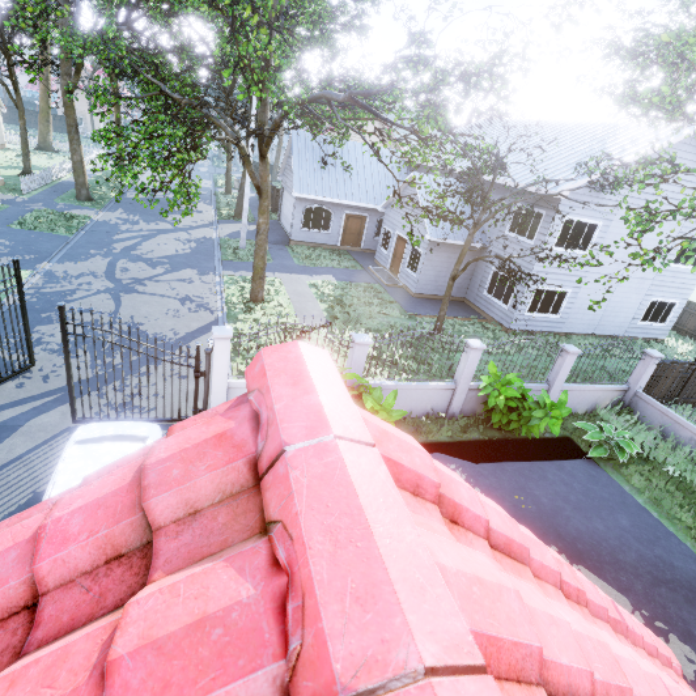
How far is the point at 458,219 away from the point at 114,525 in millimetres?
14664

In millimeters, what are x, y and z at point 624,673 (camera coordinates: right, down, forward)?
(977, 1151, 1519)

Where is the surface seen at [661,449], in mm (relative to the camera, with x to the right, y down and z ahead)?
(8845, 2866, 12179)

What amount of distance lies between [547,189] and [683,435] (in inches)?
389

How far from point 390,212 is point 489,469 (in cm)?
1755

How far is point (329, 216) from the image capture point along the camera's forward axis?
26.6 meters

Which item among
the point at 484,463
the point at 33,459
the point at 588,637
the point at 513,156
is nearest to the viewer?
the point at 588,637

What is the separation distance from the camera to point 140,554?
1.17 m

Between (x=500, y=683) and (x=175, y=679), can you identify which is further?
(x=500, y=683)

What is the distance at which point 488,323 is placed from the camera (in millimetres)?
19700

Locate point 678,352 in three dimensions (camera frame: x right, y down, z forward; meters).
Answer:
(16.52, 0.22, 21.61)

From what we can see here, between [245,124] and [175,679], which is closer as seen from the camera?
[175,679]

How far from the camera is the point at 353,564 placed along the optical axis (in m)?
0.82

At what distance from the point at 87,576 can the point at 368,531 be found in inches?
34.6

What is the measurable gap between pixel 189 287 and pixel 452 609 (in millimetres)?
18515

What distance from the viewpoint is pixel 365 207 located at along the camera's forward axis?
2690 cm

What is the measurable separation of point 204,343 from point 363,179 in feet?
58.6

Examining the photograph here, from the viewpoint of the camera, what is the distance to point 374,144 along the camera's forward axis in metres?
11.6

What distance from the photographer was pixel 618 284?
65.1 feet

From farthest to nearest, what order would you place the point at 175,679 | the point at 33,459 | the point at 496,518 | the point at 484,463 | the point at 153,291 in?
the point at 153,291
the point at 484,463
the point at 33,459
the point at 496,518
the point at 175,679

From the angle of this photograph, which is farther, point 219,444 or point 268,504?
point 219,444

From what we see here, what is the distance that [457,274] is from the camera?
1624cm

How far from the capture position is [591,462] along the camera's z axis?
472 inches
